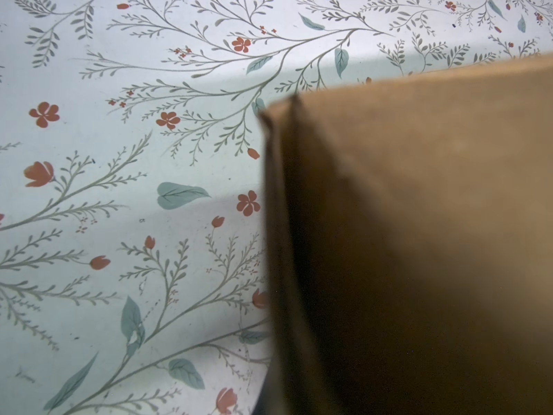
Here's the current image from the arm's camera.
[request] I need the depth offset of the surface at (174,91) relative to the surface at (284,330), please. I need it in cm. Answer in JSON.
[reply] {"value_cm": 3.6}
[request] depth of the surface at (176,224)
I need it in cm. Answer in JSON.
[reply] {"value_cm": 15.6}
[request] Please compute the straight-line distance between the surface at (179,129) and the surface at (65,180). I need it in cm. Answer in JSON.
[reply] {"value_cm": 7.4}
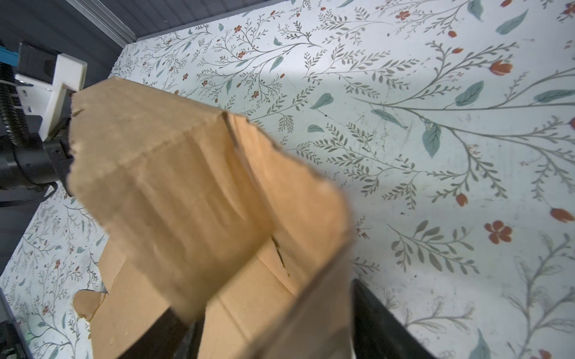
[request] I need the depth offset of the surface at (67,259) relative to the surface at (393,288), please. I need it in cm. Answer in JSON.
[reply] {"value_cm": 23.0}
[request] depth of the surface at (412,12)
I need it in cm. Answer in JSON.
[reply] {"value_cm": 25.5}
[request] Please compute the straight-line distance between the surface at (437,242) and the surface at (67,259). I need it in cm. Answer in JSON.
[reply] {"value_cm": 61.9}
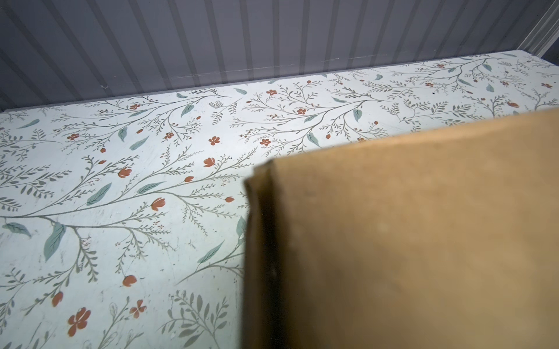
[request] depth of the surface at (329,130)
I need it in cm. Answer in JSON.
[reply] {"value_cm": 29.7}
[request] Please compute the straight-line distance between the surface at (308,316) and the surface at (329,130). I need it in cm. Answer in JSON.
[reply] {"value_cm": 27.9}
